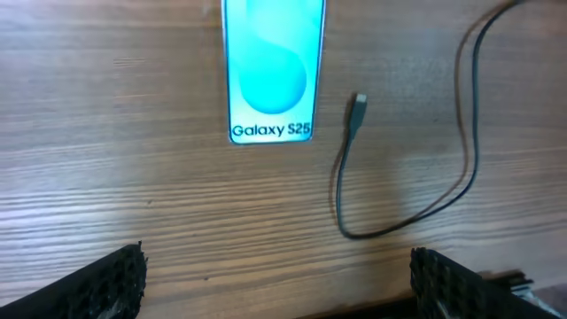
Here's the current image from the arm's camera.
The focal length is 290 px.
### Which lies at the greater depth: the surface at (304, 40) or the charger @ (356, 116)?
The charger @ (356, 116)

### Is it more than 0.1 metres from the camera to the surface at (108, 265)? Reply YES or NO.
NO

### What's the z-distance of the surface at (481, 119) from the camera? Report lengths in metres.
0.292 metres

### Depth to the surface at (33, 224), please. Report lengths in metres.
0.230 metres

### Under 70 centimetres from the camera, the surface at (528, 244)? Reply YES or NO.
YES

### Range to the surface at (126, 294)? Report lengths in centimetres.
8.5 centimetres

